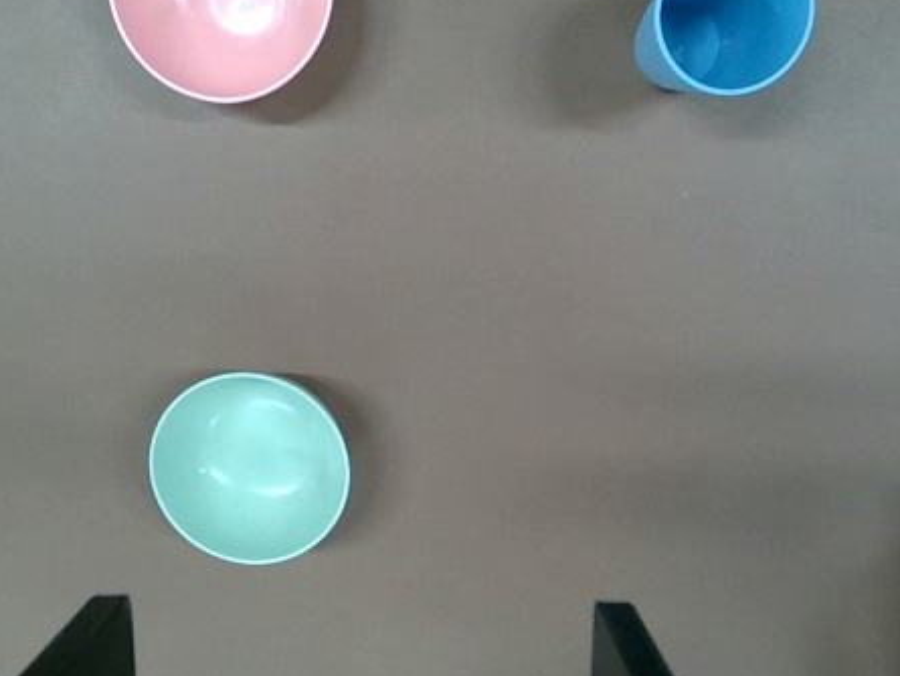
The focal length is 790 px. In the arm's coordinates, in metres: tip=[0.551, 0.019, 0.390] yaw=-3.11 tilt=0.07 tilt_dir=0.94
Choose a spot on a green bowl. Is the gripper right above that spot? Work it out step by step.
Green bowl: pixel (247, 460)
Spot straight below the gripper: (424, 322)
Gap right in the picture ≈ -0.129 m
Gap up in the picture ≈ -0.100 m
Picture right, in the arm's axes = (cos(yaw), sin(yaw)) = (cos(-3.11), sin(-3.11)) = (-1.000, -0.032)
Picture up, in the arm's axes = (-sin(yaw), cos(yaw)) = (0.032, -1.000)
Move = gap right * picture right + gap up * picture up = -0.129 * (-1.000, -0.032) + (-0.100) * (0.032, -1.000) = (0.126, 0.104) m
Target = tip + move = (0.551, 0.019) + (0.126, 0.104) = (0.677, 0.123) m
Distance to move = sqrt(0.126^2 + 0.104^2) = 0.163 m
Lined up (within 0.02 m)? 0.163 >= 0.02, so no
